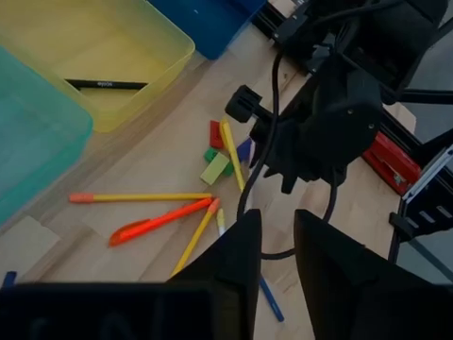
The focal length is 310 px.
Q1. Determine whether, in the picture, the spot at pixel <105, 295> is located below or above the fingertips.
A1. below

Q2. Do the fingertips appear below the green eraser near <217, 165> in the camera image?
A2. yes

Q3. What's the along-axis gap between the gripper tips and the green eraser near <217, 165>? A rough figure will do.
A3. 33 centimeters

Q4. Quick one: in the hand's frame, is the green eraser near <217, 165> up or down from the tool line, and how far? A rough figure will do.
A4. down: 9 centimeters

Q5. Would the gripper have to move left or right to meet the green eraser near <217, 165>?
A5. left

